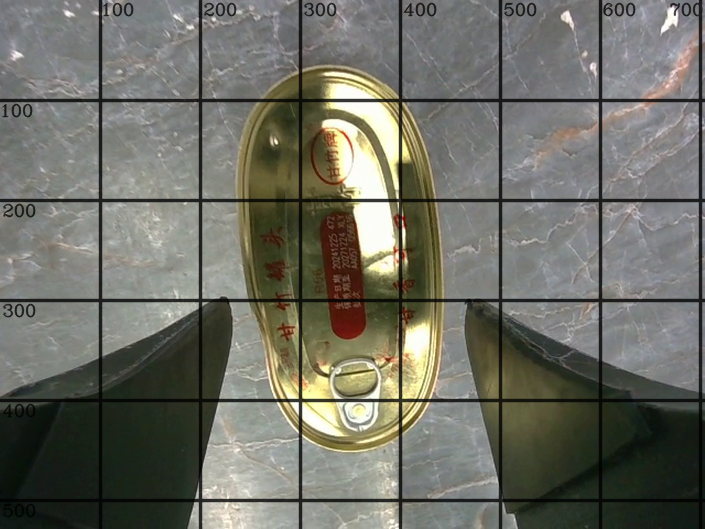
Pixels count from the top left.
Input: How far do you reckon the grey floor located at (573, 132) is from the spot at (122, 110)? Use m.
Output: 0.198 metres
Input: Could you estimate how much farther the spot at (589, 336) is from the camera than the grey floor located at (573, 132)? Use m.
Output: 0.030 metres
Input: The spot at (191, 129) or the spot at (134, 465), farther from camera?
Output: the spot at (191, 129)
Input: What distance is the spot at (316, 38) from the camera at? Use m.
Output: 0.175 metres
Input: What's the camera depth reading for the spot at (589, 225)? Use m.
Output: 0.211 metres
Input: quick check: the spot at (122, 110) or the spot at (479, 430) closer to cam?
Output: the spot at (122, 110)
